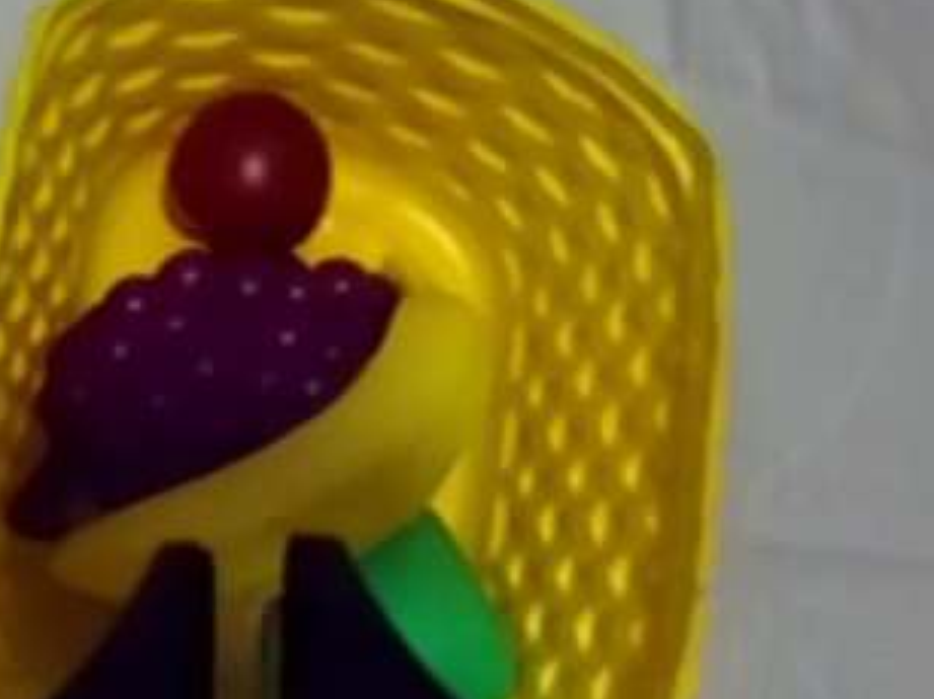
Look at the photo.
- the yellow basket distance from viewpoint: 35 cm
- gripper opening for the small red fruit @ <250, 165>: 4 cm
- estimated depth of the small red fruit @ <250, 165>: 32 cm
